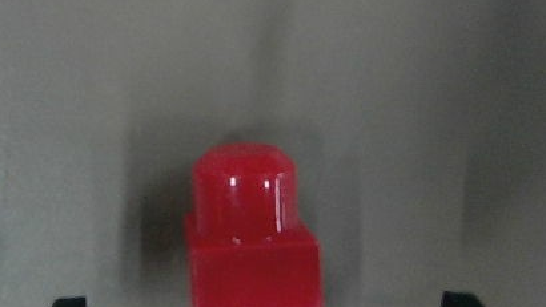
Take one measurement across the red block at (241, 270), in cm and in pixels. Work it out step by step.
Physical span ≈ 3.0 cm
Opposite edges: (192, 275), (319, 264)
Span in the image = sqrt((319 - 192)^2 + (275 - 264)^2) = 127 px
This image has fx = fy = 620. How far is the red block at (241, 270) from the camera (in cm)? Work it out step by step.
Depth = focal length * physical span / span in the image = 620 * 3.0 / 127 = 14.6 cm
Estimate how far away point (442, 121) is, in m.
0.181
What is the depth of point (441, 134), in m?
0.181
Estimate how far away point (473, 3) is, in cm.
17.9
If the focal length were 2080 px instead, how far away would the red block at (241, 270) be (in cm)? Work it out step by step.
Depth = focal length * physical span / span in the image = 2080 * 3.0 / 127 = 49.1 cm
